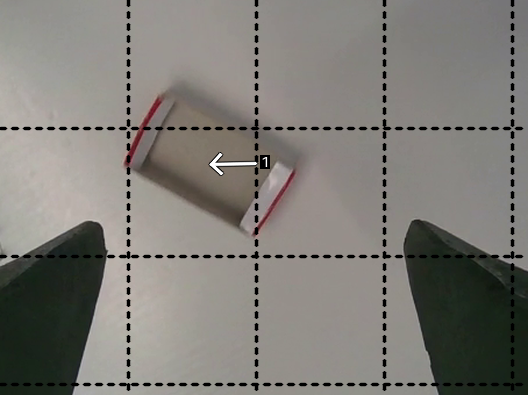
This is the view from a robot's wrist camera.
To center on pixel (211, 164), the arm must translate left.
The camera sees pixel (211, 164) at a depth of 22.9 cm.
